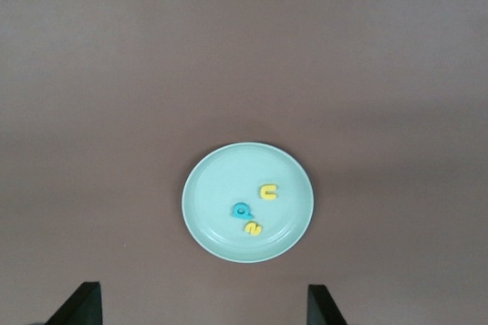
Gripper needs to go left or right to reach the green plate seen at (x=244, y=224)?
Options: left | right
right
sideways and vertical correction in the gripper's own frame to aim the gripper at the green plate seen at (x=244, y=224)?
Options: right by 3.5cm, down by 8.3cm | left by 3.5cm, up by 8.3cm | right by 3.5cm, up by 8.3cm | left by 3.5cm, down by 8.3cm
right by 3.5cm, down by 8.3cm
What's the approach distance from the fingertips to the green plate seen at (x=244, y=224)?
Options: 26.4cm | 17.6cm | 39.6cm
39.6cm
